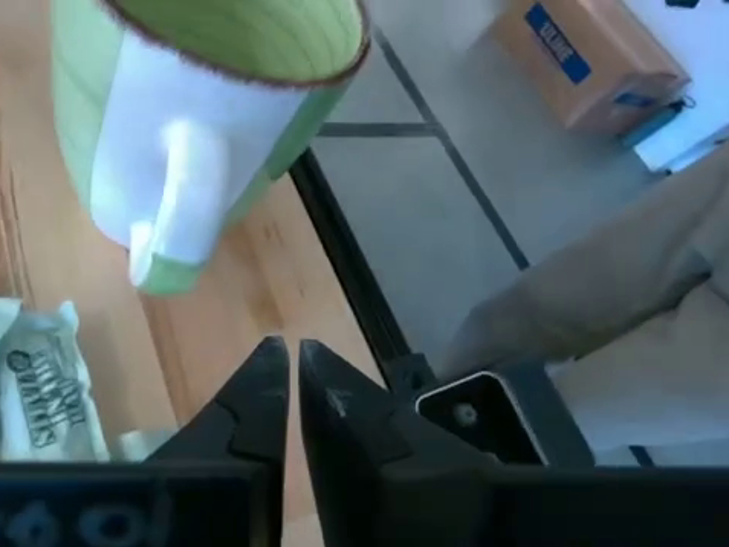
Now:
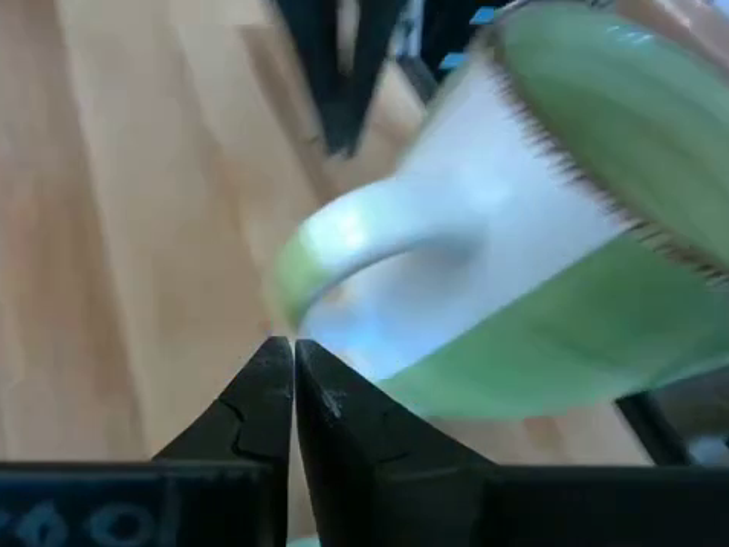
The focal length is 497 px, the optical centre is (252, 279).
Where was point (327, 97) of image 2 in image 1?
moved
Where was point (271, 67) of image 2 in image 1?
out of view
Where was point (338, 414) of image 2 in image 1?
on the gripper
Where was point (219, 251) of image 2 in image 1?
out of view
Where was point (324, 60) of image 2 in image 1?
moved
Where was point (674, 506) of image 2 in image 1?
on the gripper
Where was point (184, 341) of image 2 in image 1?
out of view
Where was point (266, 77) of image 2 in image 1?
out of view
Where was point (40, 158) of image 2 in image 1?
out of view
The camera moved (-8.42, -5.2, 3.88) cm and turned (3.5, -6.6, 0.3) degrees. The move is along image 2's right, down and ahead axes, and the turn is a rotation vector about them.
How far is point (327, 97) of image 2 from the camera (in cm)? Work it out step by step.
Same point in image 1: it moved, so can't triangulate
Depth ≈ 15.4 cm
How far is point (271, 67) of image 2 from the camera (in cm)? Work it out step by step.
Same point in image 1: out of view, so can't triangulate
Depth ≈ 25.6 cm
